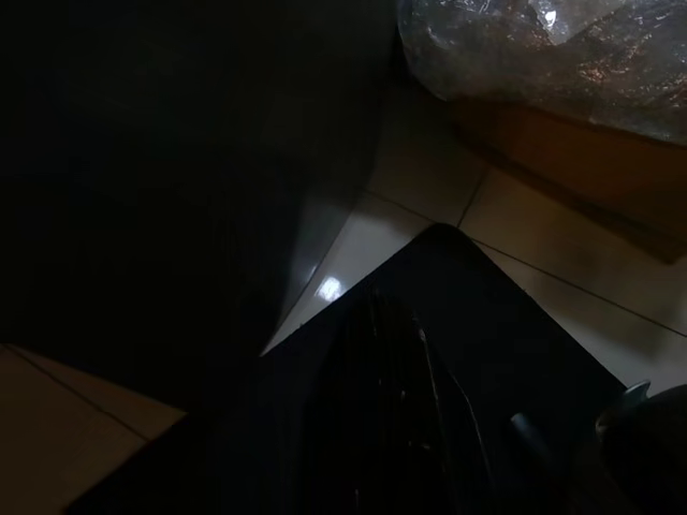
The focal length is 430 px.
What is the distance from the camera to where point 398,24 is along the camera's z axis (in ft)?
1.677

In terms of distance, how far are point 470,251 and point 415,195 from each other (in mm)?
143

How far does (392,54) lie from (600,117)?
0.858ft

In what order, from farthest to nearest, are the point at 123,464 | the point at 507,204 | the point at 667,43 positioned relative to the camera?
the point at 507,204, the point at 123,464, the point at 667,43

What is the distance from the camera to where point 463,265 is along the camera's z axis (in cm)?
72.8

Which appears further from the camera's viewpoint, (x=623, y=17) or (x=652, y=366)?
(x=652, y=366)

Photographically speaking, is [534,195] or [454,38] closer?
[454,38]

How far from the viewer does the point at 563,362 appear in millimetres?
665

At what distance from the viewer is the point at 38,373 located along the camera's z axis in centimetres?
64.6

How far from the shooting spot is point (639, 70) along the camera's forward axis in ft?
1.474

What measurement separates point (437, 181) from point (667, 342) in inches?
18.37

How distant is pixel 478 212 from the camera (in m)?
0.777

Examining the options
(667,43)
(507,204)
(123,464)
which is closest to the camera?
(667,43)

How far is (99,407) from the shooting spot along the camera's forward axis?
632mm

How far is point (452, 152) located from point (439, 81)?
11.80 inches

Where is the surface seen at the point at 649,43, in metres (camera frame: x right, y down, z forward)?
(0.319, -0.229, 0.437)

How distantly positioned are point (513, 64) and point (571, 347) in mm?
444

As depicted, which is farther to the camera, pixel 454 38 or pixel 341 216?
pixel 341 216

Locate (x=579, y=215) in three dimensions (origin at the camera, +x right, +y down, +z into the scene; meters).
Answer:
(0.432, -0.085, 0.776)

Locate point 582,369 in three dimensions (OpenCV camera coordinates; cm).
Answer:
(37.3, 17.0, 66.1)

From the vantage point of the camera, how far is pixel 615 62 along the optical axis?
0.453 metres

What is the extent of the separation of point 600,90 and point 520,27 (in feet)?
0.384

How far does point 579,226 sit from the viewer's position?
2.558 ft
